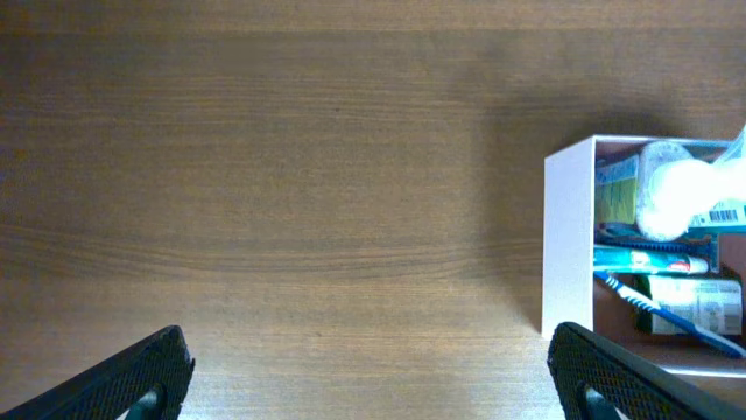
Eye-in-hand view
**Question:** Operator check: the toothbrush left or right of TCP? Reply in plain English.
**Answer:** With the gripper as reference, the toothbrush sits to the right.

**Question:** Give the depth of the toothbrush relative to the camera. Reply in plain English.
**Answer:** The camera's distance to the toothbrush comes out to 37 cm.

